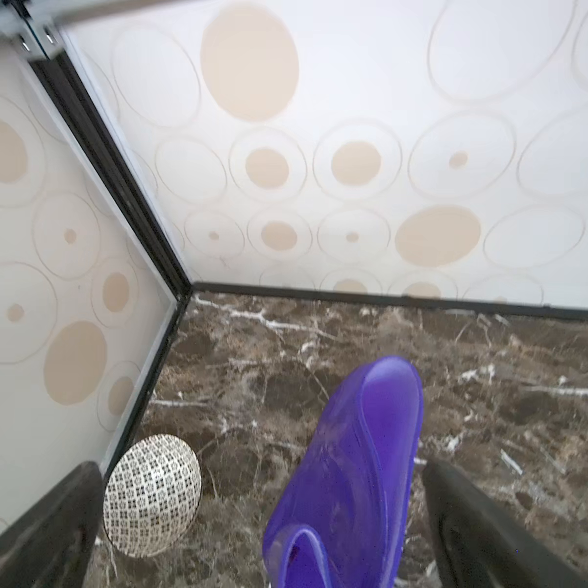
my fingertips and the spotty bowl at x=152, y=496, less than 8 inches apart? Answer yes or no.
no

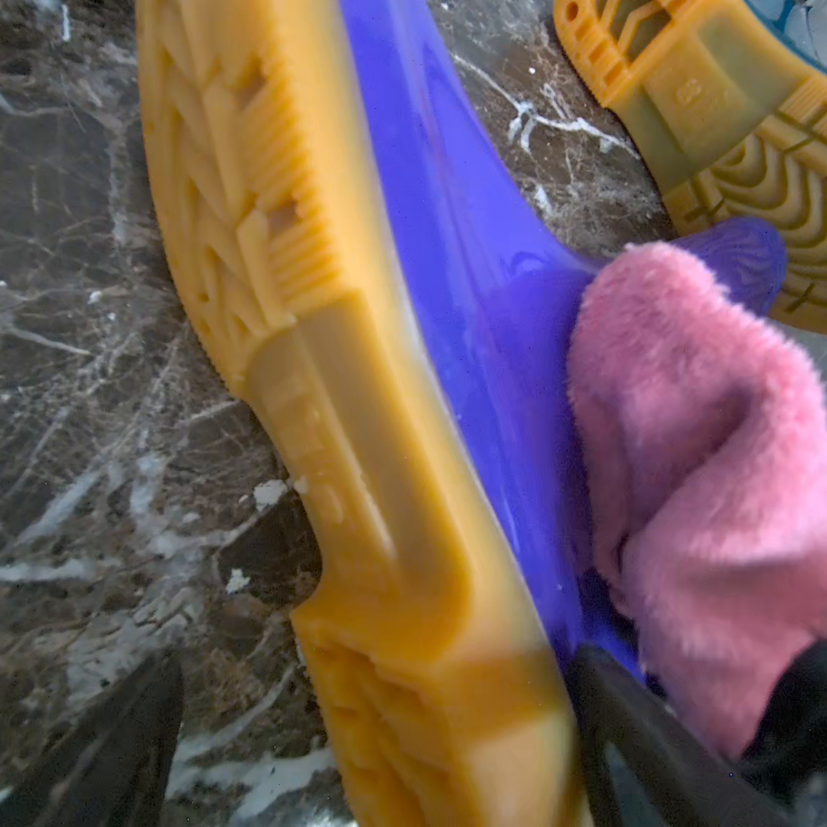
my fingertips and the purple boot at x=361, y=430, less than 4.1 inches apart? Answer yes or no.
yes

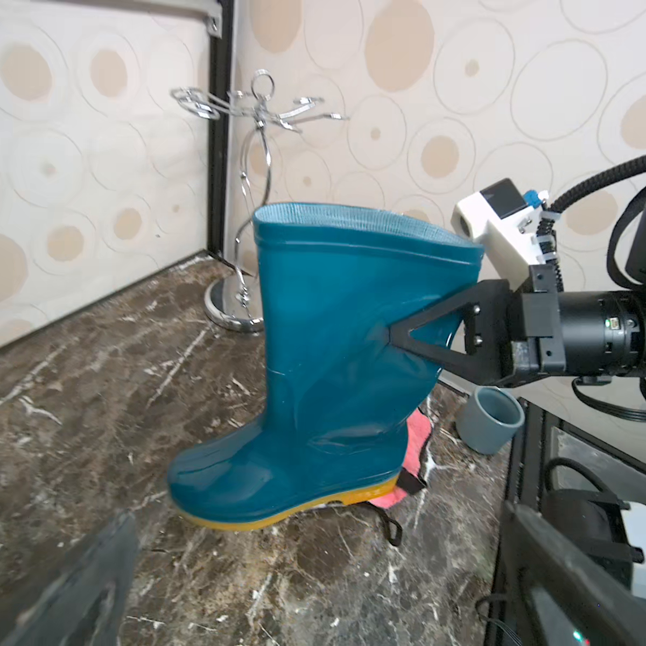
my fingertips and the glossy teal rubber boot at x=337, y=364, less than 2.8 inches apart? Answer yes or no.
no

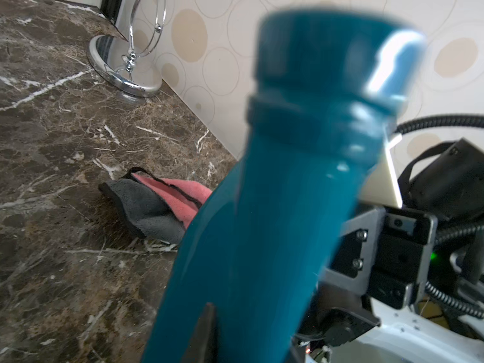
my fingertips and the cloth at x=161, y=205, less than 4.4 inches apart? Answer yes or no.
no

